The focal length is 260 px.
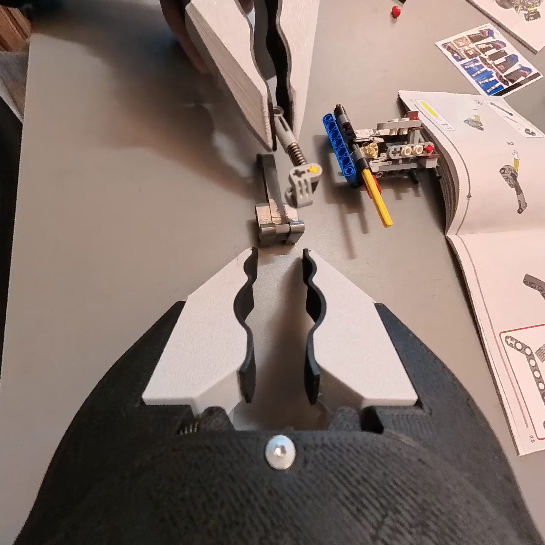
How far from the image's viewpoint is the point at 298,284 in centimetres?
15.5

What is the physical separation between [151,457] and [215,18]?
0.510ft

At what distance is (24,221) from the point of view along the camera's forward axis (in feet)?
0.479

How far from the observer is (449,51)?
237 mm

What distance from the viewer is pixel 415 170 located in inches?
6.73

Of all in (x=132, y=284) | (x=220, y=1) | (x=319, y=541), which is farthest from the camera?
(x=132, y=284)

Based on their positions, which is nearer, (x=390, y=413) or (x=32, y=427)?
(x=390, y=413)

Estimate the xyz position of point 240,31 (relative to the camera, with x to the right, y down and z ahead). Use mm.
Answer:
(-14, -106, 114)

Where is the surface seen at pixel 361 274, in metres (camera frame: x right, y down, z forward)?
(0.057, 0.001, 0.162)

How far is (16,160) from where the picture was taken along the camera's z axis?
0.171m

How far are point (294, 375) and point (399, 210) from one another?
0.438 feet

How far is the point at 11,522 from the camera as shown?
0.109 meters

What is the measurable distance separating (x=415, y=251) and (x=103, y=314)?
19.2cm

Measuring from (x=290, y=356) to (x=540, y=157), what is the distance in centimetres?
22.9

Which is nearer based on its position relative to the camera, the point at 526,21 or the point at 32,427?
the point at 32,427

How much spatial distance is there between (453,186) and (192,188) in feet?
0.565

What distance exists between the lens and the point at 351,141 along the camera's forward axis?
0.178 metres

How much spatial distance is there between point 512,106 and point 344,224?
0.215 metres

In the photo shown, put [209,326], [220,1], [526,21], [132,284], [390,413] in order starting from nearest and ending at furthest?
1. [390,413]
2. [209,326]
3. [220,1]
4. [132,284]
5. [526,21]

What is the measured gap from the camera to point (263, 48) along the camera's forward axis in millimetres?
154

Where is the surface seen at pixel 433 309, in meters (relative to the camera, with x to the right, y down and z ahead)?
(0.103, 0.024, 0.160)

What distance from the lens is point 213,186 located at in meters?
0.167

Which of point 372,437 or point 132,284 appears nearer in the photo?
point 372,437
